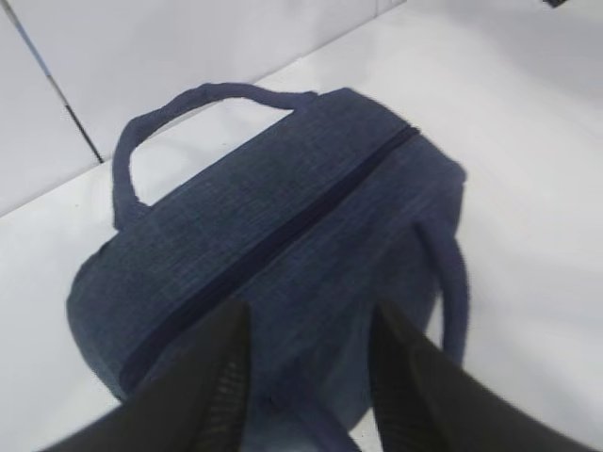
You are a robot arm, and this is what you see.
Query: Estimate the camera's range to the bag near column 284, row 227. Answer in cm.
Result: Close to 19.9 cm.
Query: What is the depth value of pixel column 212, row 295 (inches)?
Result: 7.2 in, roughly.
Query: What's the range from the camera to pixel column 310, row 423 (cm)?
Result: Looks like 18.0 cm.
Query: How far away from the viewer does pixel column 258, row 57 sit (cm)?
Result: 57.5 cm.
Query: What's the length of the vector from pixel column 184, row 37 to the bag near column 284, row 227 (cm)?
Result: roughly 36.7 cm
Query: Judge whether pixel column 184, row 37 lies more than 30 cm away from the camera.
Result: yep
